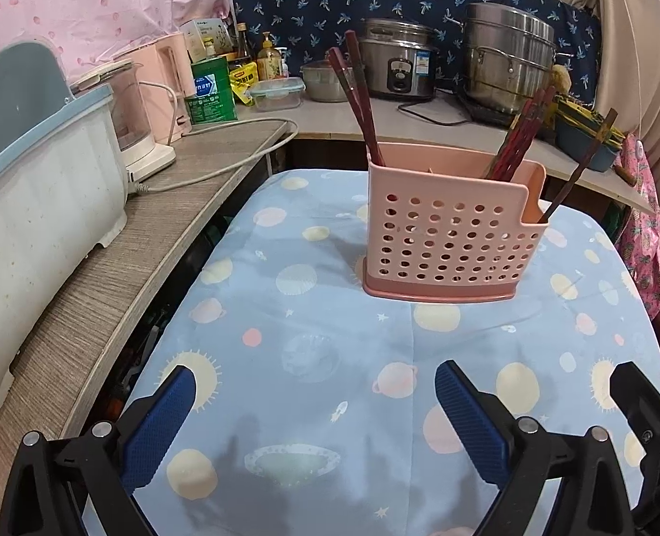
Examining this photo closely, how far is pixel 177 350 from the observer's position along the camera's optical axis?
26.8 centimetres

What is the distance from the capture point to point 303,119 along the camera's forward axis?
25.41 inches

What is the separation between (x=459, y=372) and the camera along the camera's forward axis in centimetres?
9.8

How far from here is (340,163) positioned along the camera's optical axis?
668 mm

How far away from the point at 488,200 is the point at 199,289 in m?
0.315

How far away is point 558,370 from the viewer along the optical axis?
228mm

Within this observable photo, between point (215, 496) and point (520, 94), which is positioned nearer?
point (215, 496)

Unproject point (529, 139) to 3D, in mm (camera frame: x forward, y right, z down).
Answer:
(205, 181, -117)

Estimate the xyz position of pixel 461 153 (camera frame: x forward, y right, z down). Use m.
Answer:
(0.252, 0.127, -0.111)

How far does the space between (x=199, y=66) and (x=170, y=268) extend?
0.531 m

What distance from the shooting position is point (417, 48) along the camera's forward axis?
639mm

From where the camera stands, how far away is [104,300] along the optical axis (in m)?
0.235

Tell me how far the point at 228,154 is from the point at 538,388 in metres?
0.539

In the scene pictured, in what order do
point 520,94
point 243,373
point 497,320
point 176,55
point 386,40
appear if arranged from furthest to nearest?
1. point 386,40
2. point 520,94
3. point 176,55
4. point 497,320
5. point 243,373

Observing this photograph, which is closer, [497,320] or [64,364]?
[64,364]

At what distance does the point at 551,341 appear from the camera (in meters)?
0.254

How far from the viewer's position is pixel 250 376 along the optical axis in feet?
0.822

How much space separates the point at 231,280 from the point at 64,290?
21.5cm

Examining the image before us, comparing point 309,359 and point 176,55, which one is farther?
point 176,55

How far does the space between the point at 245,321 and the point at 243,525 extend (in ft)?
0.656

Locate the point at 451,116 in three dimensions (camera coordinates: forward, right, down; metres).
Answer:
(0.696, 0.340, -0.419)

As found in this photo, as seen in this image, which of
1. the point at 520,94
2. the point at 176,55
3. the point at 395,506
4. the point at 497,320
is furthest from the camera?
the point at 520,94

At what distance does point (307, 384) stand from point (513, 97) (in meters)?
0.838
